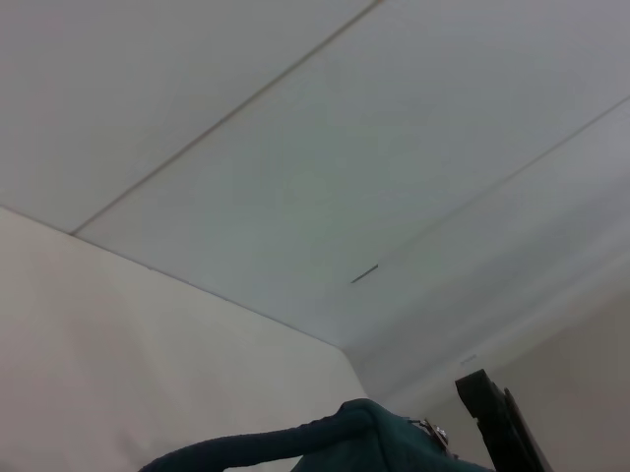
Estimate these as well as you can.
farther from lens, point (447, 378) or point (64, 192) = Point (447, 378).
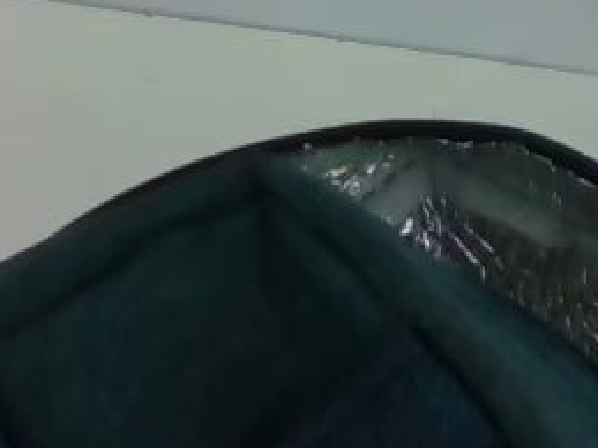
farther from lens, point (379, 105) or point (130, 54) = Point (379, 105).
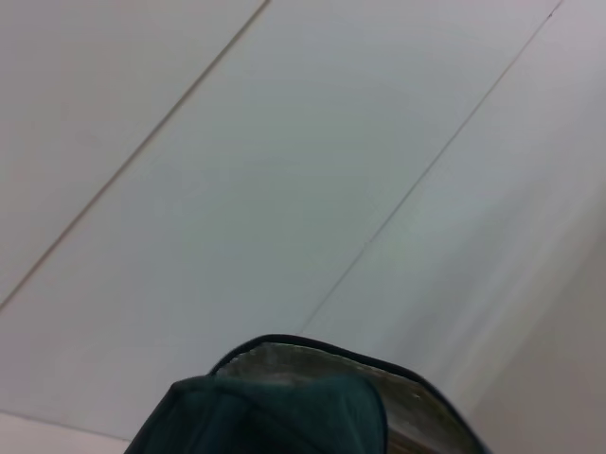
farther from lens, point (379, 195) or point (141, 231) = Point (379, 195).
